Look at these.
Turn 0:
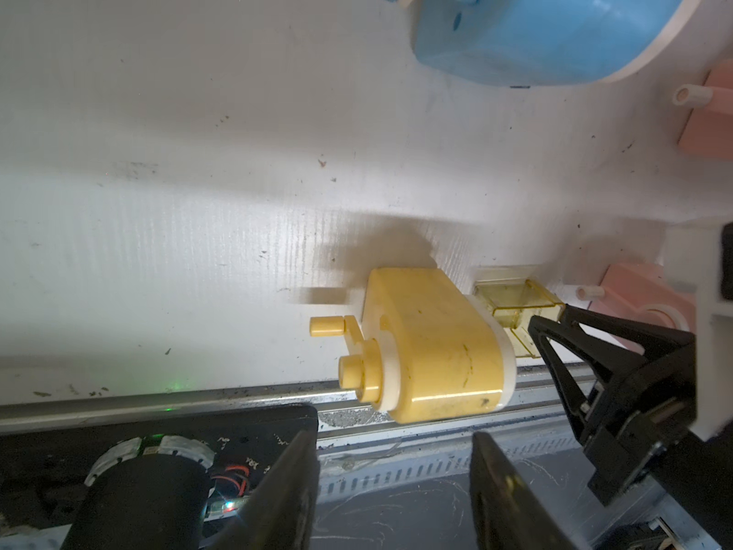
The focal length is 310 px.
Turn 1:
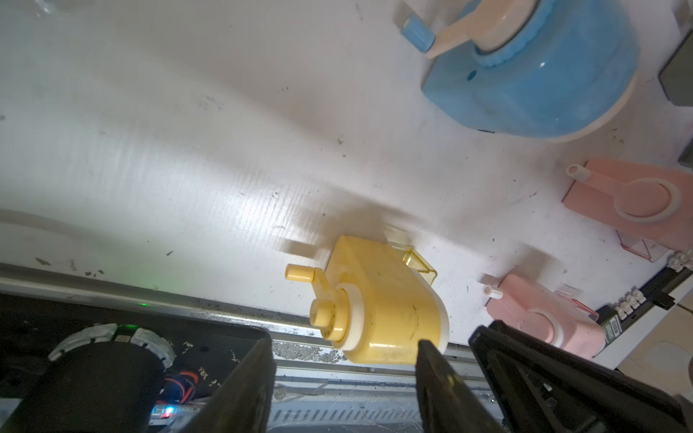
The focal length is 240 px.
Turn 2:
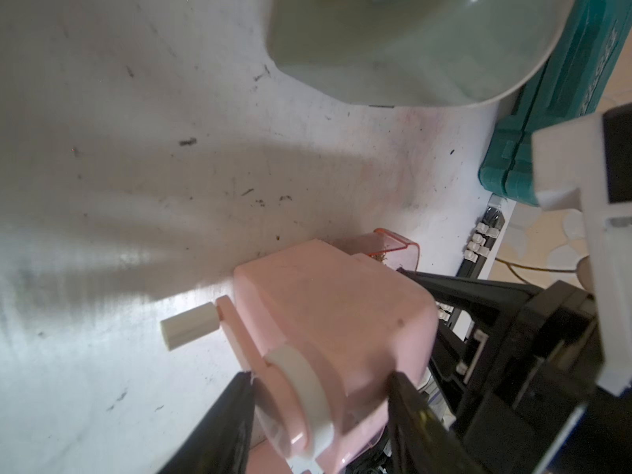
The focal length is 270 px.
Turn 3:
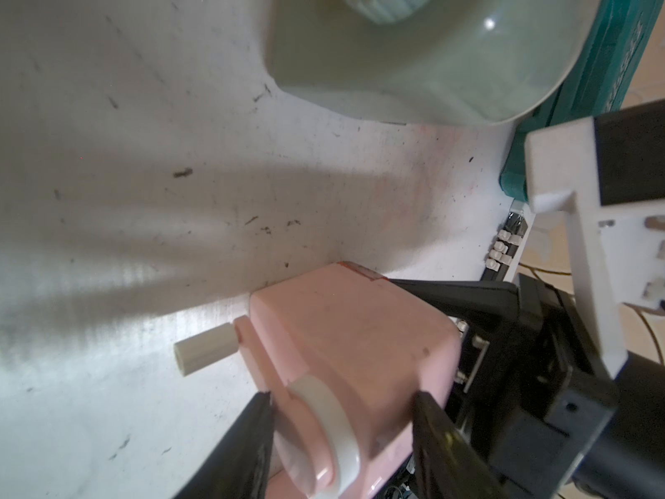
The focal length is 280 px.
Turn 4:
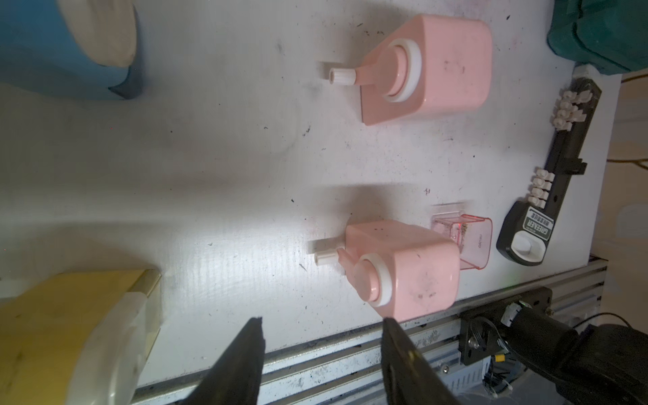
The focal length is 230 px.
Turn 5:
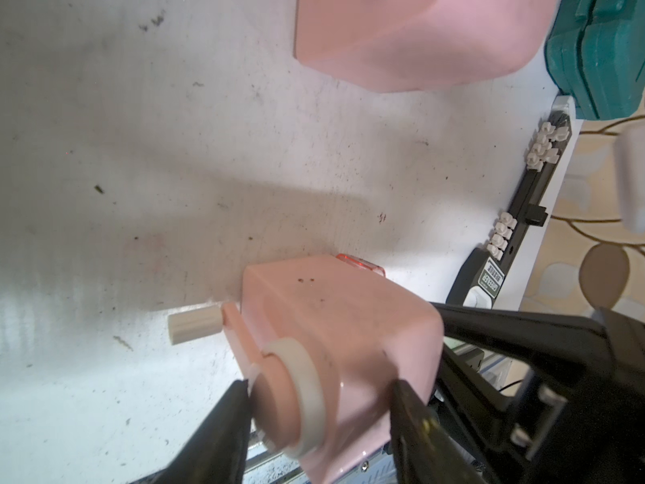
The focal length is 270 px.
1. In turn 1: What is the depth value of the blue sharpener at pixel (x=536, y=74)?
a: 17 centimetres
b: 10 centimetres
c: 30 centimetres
b
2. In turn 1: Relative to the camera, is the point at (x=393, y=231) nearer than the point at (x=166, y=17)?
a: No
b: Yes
a
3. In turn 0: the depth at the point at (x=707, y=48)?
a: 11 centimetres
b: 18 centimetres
b
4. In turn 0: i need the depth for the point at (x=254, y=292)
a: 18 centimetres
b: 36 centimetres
a
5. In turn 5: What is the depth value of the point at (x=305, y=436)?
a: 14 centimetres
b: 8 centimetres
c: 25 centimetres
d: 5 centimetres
b
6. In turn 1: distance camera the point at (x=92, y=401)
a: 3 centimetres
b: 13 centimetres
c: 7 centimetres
b
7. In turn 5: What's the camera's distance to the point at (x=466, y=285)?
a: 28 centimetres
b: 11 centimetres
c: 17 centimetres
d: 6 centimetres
a
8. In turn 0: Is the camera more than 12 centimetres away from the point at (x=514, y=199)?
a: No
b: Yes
b
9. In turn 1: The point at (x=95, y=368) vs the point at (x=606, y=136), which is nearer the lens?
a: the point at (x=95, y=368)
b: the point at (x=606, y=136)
a
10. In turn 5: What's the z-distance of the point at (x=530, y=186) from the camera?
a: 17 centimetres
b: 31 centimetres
b
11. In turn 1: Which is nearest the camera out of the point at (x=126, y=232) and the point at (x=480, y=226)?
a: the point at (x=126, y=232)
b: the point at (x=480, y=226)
a
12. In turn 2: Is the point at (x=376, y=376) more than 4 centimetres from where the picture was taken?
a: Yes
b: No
a
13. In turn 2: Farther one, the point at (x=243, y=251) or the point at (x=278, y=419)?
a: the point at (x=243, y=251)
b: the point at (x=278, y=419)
a
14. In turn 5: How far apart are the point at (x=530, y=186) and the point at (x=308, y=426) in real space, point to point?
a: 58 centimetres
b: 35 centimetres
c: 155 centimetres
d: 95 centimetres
b
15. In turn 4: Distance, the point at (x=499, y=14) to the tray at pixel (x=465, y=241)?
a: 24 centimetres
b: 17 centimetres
a
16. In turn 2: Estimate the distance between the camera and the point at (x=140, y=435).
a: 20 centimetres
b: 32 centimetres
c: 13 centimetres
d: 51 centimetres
c
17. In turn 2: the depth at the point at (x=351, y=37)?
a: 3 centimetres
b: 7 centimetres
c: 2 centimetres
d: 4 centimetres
b
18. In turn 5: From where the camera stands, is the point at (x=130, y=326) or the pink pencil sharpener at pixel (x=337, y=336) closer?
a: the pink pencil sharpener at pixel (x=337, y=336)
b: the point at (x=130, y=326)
a
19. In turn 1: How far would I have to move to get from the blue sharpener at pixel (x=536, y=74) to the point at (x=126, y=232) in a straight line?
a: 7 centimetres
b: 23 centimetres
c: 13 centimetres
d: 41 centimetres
b
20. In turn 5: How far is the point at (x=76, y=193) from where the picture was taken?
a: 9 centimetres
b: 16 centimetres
a
